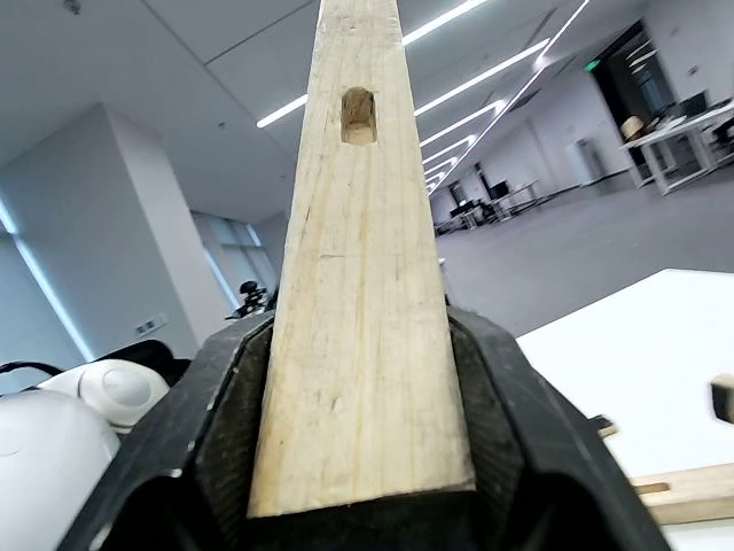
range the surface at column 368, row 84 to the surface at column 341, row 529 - 12.5 cm.
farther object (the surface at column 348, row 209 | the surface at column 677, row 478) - The surface at column 677, row 478.
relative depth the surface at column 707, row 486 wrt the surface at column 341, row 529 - 19.7 cm.
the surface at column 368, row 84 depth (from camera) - 11.7 cm.
